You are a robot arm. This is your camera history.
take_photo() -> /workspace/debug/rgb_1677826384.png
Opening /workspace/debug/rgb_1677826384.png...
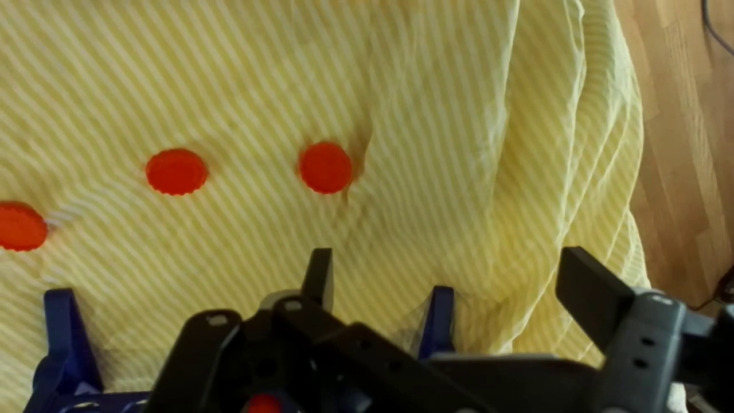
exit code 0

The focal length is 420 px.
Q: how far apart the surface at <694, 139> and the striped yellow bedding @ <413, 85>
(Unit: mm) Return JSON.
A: {"estimate_mm": 1370}
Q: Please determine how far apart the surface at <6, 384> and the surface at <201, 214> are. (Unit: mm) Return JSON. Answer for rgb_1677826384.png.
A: {"estimate_mm": 196}
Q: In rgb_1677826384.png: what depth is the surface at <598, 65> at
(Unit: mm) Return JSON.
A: {"estimate_mm": 288}
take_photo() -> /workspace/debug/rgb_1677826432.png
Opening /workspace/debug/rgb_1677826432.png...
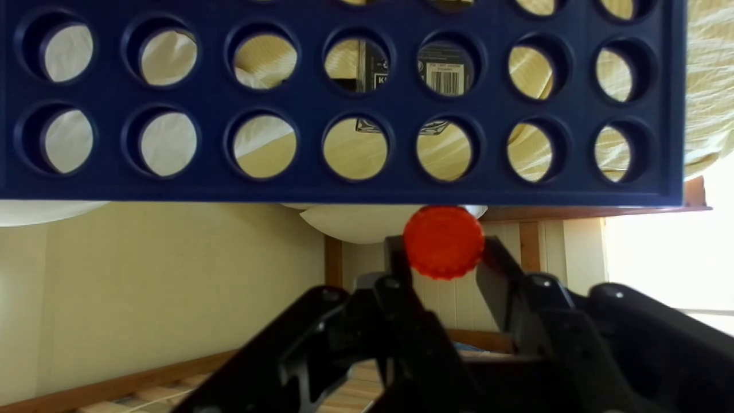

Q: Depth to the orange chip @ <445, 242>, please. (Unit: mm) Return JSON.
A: {"estimate_mm": 161}
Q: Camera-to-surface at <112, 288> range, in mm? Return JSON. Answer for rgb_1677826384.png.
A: {"estimate_mm": 277}
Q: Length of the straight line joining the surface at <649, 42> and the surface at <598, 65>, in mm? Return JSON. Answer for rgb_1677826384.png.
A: {"estimate_mm": 1028}
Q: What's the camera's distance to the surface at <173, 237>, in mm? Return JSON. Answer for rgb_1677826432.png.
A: {"estimate_mm": 1523}
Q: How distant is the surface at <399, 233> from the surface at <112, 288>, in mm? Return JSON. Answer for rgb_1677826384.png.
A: {"estimate_mm": 193}
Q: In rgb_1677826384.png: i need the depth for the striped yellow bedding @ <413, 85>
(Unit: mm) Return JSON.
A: {"estimate_mm": 226}
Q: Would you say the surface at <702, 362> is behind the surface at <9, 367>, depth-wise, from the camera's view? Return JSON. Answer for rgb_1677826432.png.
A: {"estimate": false}
